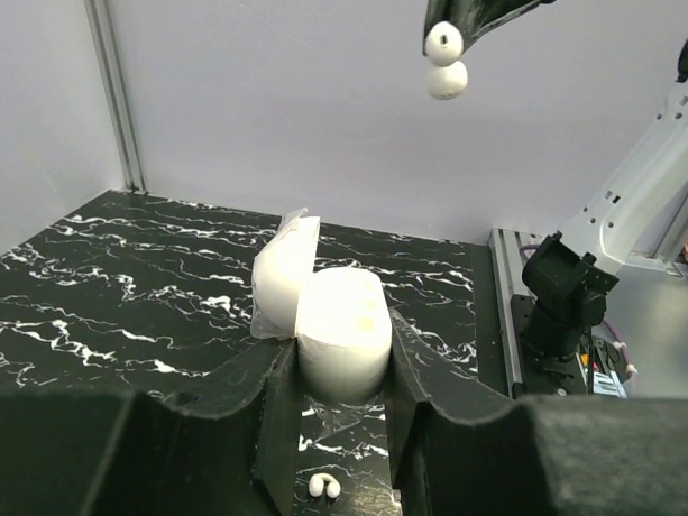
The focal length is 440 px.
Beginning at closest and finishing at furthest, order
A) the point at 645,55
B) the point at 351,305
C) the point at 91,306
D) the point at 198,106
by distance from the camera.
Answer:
the point at 351,305 < the point at 91,306 < the point at 645,55 < the point at 198,106

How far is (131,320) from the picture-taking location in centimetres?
55.8

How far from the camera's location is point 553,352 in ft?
1.719

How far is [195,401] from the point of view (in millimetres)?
72

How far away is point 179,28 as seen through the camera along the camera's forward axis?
74.3cm

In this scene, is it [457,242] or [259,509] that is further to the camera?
[457,242]

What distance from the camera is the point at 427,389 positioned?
0.271ft

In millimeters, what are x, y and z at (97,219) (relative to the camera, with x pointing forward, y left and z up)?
(762, 430, 67)

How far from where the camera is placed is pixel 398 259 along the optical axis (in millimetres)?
716

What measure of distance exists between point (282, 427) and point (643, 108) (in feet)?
2.620

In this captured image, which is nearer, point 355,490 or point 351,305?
point 351,305

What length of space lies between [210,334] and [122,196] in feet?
1.464

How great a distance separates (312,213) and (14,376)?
55.1cm

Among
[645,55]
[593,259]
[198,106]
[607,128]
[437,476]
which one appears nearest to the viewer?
[437,476]

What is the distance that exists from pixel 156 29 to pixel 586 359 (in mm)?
840

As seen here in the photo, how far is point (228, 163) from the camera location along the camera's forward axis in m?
0.859

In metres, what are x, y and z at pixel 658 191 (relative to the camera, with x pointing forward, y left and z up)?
(0.412, -0.301, 0.064)

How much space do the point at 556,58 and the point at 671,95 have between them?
30.6 cm

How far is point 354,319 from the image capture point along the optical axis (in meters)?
0.108

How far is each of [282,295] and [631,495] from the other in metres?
0.088

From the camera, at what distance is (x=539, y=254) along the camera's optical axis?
19.53 inches

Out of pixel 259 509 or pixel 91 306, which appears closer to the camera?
pixel 259 509

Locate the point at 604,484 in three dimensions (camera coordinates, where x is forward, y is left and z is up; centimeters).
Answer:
(3.3, -2.0, -1.7)
